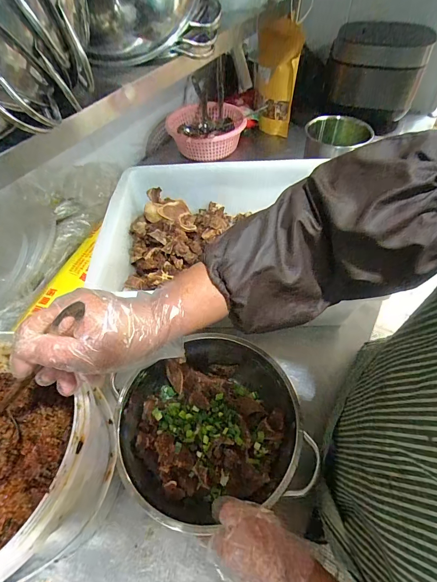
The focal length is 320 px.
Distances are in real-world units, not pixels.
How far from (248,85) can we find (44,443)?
143.1 centimetres

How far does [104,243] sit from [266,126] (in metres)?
0.783

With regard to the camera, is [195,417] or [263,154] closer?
[195,417]

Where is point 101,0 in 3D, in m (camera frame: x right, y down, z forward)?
(-0.193, -0.479, 0.519)

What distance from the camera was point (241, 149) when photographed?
104.6 cm

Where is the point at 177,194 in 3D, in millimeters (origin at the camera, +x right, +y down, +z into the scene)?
(-108, -254, 834)

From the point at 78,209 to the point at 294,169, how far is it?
0.523m

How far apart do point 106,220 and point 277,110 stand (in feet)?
2.496

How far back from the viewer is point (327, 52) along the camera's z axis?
1.198m

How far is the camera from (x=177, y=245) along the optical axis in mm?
655

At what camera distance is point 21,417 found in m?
0.416

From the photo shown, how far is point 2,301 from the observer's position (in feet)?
2.024

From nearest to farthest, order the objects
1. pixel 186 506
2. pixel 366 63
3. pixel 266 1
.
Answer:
pixel 186 506 < pixel 266 1 < pixel 366 63

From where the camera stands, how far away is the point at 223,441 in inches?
17.62

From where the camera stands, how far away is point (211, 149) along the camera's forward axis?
100.4 cm

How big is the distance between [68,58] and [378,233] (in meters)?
0.441

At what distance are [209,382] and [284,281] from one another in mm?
272

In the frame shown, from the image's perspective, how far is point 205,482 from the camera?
447mm

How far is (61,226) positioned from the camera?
0.689 meters

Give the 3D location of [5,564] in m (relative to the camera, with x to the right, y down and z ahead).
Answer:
(-0.173, 0.222, 0.256)

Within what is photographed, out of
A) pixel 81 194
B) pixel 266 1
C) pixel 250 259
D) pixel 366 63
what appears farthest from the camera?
pixel 366 63

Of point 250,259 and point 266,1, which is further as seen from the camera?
point 266,1
